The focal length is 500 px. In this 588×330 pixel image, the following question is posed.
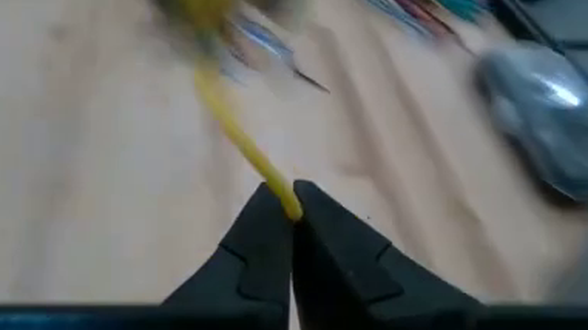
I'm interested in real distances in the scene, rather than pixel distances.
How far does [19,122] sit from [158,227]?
132mm

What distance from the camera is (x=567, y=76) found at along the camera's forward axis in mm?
409

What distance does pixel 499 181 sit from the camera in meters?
0.371

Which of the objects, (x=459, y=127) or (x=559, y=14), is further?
(x=559, y=14)

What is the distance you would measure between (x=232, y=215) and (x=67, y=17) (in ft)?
0.807

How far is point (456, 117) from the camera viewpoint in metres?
0.409

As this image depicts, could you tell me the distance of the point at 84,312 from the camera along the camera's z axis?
36mm

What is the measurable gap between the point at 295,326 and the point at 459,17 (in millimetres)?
363

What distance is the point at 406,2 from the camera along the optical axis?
0.503 m

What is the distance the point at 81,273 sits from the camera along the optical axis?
271mm

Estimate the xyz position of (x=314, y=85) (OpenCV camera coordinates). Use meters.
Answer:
(0.015, -0.065, 0.407)

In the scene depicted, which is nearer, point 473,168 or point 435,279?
point 435,279

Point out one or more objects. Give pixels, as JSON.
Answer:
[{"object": "thin yellow cord", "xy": [244, 142]}]

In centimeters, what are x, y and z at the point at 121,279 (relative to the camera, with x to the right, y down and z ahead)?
(-9.5, 6.3, 27.4)

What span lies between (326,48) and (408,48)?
7.7cm

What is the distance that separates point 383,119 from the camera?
394mm

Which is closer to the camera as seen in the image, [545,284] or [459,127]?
[545,284]

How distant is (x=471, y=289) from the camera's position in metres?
0.310
